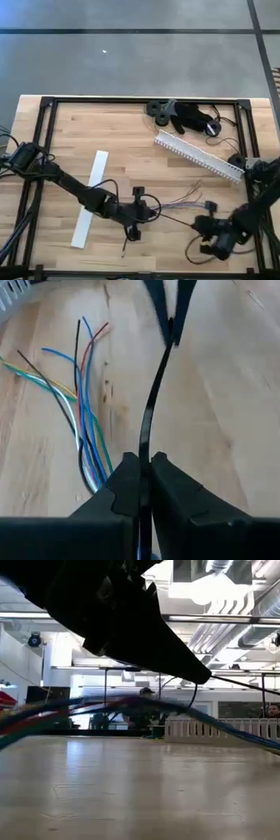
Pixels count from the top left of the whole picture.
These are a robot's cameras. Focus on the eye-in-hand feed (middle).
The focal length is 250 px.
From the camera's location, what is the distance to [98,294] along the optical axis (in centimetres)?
35.7

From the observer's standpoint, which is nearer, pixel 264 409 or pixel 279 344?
pixel 264 409

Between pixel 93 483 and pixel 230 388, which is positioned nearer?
pixel 93 483

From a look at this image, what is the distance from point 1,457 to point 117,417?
0.108 m

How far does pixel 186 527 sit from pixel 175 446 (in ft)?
0.466

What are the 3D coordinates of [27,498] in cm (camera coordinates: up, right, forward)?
(-6.1, -8.7, 18.7)

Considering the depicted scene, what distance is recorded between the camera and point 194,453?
195 mm

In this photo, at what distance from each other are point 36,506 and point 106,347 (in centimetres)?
18.1

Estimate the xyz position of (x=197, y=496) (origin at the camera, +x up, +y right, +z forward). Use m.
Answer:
(-0.020, 0.015, 0.069)

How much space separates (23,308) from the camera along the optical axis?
1.207ft

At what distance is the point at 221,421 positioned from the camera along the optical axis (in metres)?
0.208

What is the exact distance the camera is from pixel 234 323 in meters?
0.279

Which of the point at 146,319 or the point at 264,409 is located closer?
the point at 264,409

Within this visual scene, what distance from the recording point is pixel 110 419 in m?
0.222

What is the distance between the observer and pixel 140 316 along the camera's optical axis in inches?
12.22

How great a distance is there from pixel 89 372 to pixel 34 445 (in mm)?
95

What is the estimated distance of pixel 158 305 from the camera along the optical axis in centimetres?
23.3
